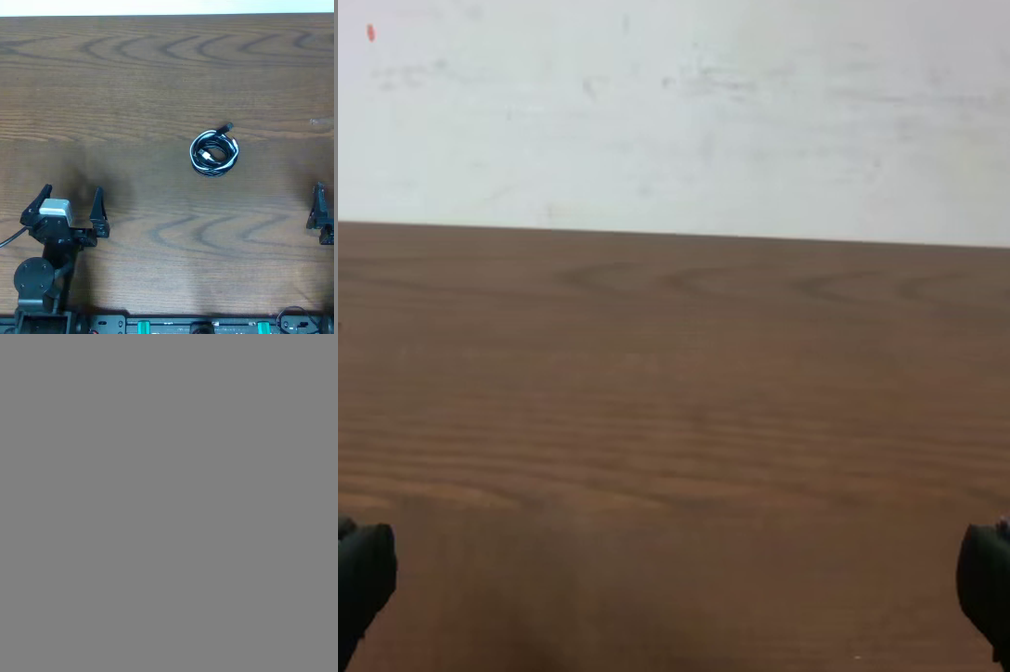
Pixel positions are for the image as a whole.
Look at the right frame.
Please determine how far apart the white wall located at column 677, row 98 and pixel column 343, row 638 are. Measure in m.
They're about 0.54 m apart.
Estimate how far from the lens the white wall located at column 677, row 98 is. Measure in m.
Looks like 0.56 m.
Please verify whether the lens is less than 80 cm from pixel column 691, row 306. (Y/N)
Y
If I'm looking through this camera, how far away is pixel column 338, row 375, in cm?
Approximately 40 cm.
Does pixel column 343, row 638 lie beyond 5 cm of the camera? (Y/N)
Y
